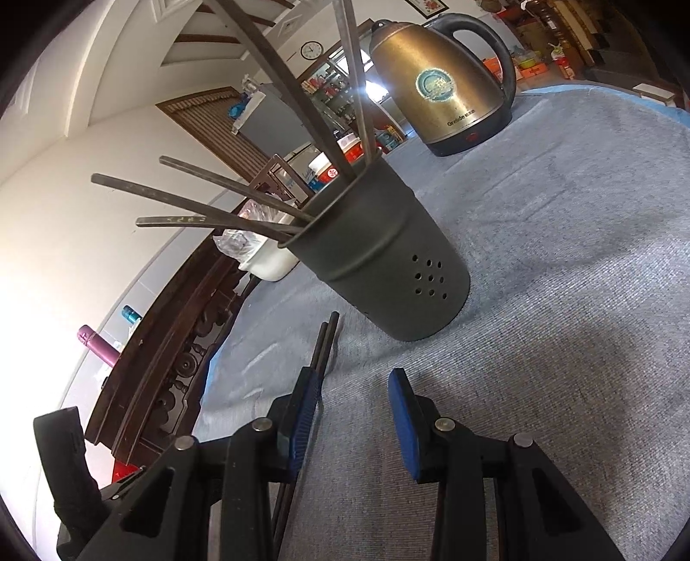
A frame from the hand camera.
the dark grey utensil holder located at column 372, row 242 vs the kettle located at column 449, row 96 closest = dark grey utensil holder
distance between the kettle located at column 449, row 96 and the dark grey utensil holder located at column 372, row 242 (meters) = 0.287
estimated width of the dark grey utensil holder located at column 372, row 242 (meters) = 0.067
